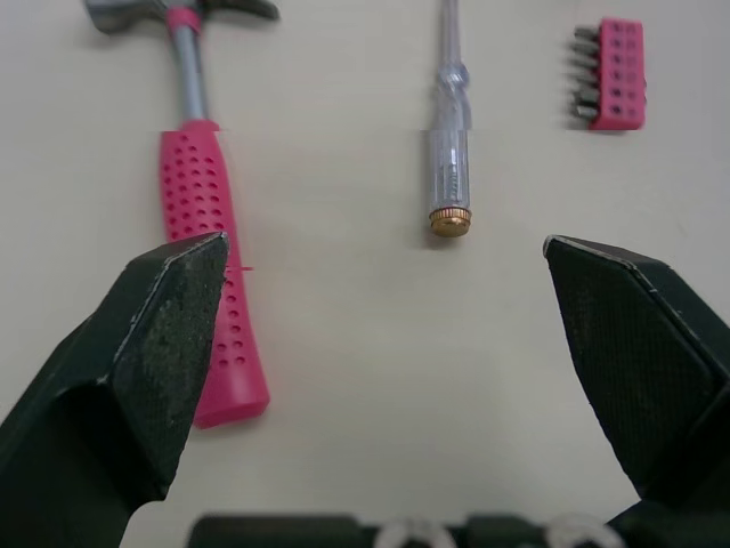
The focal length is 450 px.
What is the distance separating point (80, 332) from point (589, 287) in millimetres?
82

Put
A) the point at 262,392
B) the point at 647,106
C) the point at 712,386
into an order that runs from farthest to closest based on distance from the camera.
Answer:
1. the point at 647,106
2. the point at 262,392
3. the point at 712,386

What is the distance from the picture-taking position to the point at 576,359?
3.35 inches

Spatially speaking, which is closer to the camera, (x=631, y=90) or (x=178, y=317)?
(x=178, y=317)

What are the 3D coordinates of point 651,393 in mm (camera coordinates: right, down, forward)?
(42, 17, 64)

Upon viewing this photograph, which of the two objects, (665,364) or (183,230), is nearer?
(665,364)

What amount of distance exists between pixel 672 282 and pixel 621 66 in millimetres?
147

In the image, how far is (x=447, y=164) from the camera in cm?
16.2

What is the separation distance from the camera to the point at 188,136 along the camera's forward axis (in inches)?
6.21

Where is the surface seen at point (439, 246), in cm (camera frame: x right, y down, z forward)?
(2.5, -0.9, 15.2)

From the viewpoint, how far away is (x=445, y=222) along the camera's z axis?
151 millimetres

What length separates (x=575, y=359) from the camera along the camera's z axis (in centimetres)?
8.6

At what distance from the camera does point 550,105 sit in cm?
17.4

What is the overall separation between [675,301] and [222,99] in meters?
0.166

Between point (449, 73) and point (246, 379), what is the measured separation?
0.138m

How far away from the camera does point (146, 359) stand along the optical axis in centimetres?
6.1

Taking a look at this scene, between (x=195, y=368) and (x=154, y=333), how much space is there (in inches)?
0.64

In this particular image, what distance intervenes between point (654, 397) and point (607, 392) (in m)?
0.011

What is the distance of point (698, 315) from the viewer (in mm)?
62

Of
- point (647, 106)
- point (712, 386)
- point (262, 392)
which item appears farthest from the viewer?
point (647, 106)

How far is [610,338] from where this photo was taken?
2.90 inches

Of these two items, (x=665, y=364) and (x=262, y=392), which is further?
(x=262, y=392)

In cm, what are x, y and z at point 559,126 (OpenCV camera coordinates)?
(7.5, -5.6, 17.0)
